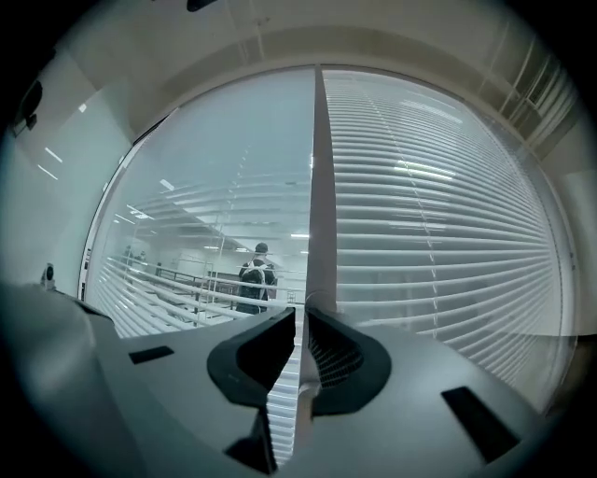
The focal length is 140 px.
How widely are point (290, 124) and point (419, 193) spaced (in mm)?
305

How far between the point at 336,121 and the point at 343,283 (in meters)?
0.298

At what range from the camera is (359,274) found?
142mm

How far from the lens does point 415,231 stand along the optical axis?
0.151 metres

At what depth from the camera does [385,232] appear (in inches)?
6.03

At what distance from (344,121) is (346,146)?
8.7cm

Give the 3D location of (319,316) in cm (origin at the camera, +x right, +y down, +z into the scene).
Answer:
(1.4, 5.6, 9.1)

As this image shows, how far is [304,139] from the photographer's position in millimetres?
250

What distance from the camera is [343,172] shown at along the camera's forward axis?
19.0 centimetres

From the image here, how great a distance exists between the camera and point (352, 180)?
18.4 centimetres

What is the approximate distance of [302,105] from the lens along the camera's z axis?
305 millimetres

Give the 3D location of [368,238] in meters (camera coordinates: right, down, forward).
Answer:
(0.080, 0.002, 0.151)

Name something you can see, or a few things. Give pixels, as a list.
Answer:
- narrow slit [300, 316]

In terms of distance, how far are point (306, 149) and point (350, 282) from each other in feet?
0.773

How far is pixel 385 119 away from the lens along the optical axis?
0.234 metres
